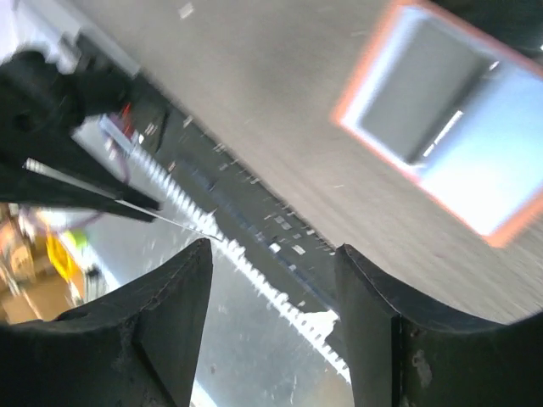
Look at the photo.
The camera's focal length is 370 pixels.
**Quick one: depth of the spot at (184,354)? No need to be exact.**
4 in

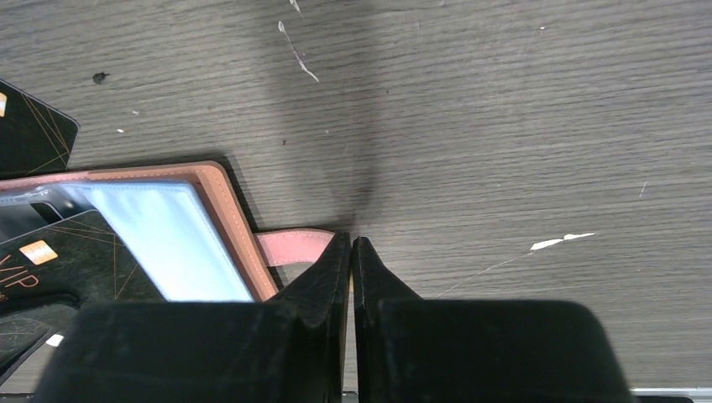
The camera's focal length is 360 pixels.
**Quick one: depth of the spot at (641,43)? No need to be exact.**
4 in

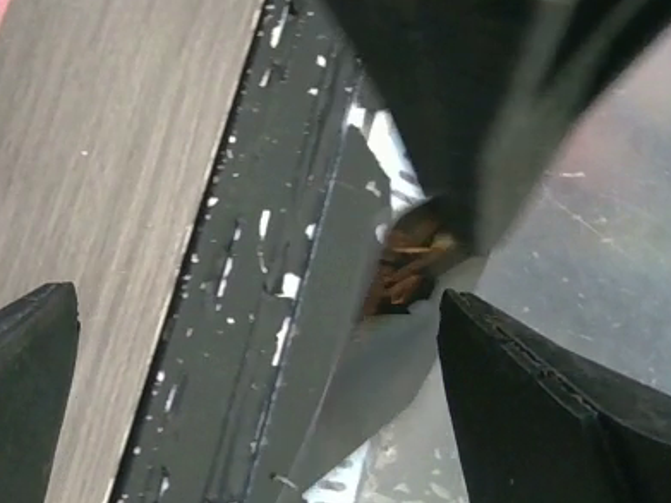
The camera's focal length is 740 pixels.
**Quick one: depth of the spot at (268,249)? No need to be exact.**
14 in

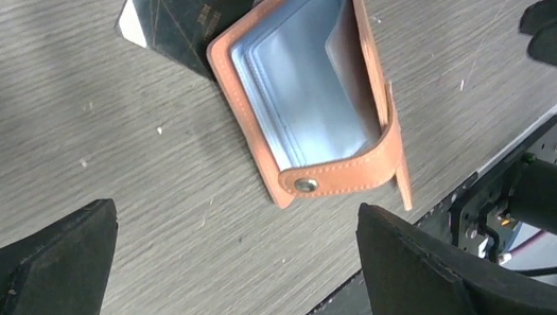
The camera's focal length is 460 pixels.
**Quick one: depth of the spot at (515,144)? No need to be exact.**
18 in

